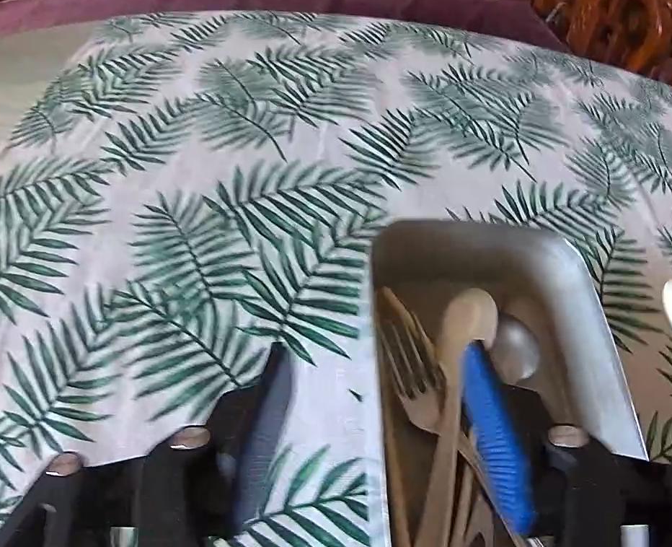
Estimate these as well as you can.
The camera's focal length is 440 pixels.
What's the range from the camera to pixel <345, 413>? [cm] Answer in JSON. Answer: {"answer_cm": 21.6}
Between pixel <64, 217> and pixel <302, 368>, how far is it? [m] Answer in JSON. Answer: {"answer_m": 0.204}
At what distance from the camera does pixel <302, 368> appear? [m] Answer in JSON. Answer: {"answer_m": 0.230}
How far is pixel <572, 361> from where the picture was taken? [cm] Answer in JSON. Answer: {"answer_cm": 22.2}
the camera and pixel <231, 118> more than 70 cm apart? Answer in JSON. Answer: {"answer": false}
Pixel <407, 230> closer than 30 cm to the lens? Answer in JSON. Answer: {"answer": true}
